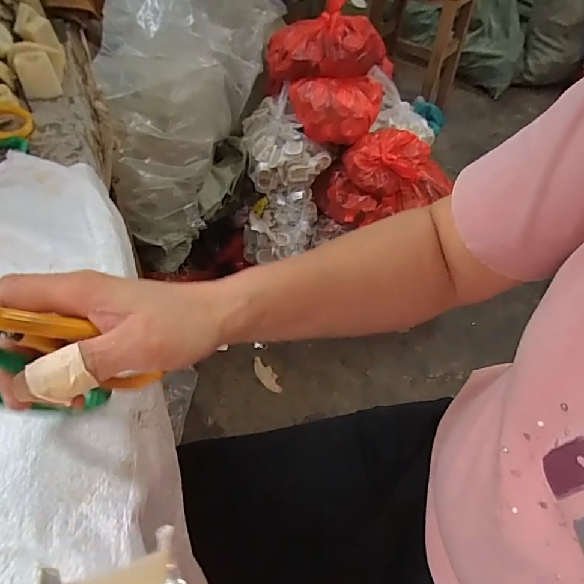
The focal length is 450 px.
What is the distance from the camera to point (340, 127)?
1.05m

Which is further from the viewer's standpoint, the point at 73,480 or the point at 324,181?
the point at 324,181

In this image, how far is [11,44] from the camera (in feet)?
1.67

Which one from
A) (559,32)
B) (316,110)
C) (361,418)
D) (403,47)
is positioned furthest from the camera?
(559,32)

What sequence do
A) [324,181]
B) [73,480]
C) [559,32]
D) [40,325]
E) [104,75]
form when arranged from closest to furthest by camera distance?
[40,325]
[73,480]
[104,75]
[324,181]
[559,32]

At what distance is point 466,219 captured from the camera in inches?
11.22

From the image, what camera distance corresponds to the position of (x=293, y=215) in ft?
3.70

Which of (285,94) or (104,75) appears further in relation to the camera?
(285,94)

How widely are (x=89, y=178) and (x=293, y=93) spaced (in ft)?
2.55

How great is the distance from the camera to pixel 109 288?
0.22 meters

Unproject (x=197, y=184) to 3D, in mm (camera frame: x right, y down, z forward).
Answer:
(-219, -251, 1044)

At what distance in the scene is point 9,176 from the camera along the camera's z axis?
0.42 meters

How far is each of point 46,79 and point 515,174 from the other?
52.1cm

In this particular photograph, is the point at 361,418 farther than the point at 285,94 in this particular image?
No

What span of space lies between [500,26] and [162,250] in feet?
7.80

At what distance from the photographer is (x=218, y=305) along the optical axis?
0.24m

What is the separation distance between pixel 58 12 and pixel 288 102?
60.2cm

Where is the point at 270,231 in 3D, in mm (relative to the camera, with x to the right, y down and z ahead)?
(-54, -150, 1106)

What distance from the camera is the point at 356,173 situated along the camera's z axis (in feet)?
3.47

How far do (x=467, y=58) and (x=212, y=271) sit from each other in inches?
75.18

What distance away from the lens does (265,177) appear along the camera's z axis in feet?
3.56

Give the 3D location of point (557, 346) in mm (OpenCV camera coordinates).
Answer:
(132, 27, 224)

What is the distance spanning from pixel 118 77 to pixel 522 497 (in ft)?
3.22
